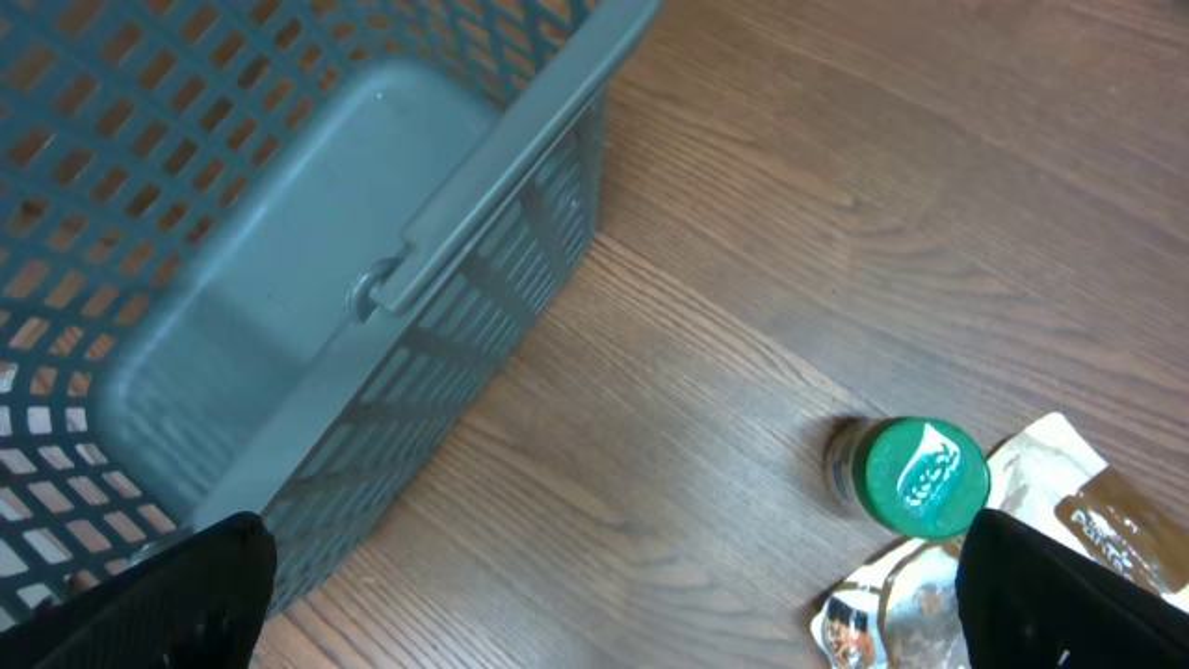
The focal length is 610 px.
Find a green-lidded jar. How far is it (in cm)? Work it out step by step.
Location: (920, 478)
Opposite edges: (876, 522), (944, 420)
Span in the image = √((944 - 876)² + (522 - 420)²) = 123 px
Real span ≈ 6.7 cm
Depth = focal length · real span / span in the image = 610 · 6.7 / 123 = 33.2 cm
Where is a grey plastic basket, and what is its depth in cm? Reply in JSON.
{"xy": [279, 240], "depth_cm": 43.7}
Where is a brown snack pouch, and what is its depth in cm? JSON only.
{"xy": [1119, 528], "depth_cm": 36.1}
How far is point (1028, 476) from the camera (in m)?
0.38
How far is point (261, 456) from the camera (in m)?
0.17
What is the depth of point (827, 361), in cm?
42.2
